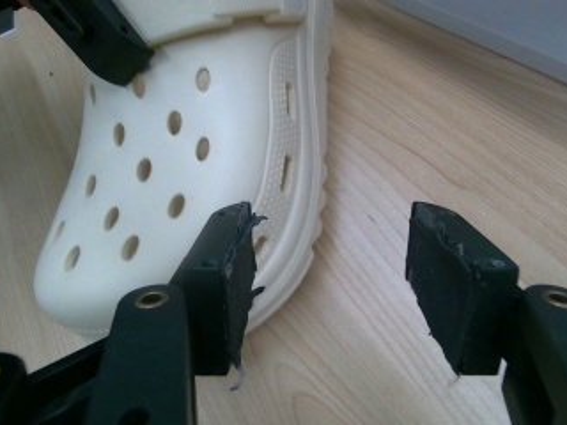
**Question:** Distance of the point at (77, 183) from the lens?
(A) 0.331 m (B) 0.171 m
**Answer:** (B) 0.171 m

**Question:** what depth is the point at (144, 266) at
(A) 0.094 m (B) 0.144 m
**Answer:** (B) 0.144 m

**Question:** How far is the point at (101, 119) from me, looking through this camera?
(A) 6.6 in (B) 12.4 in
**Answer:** (A) 6.6 in

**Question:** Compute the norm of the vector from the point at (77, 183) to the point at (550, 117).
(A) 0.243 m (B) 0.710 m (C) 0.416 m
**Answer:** (A) 0.243 m

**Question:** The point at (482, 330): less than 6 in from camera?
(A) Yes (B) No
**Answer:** (A) Yes

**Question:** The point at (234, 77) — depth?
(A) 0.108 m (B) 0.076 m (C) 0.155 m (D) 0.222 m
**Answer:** (C) 0.155 m

